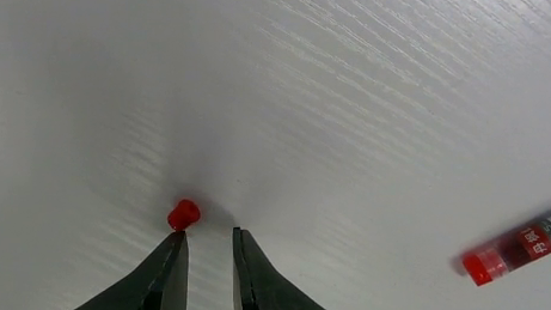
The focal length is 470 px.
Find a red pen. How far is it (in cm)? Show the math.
Pixel: (516, 248)
Edges: (532, 224), (546, 254)
Span in pixels = sqrt((546 - 532)^2 + (254 - 224)^2) = 33 px
Physical span: about 1.0 cm
Depth = focal length * physical span / span in pixels = 470 * 1.0 / 33 = 14.2 cm
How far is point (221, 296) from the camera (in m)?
0.167
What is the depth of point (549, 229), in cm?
14.7
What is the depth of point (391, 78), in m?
0.135
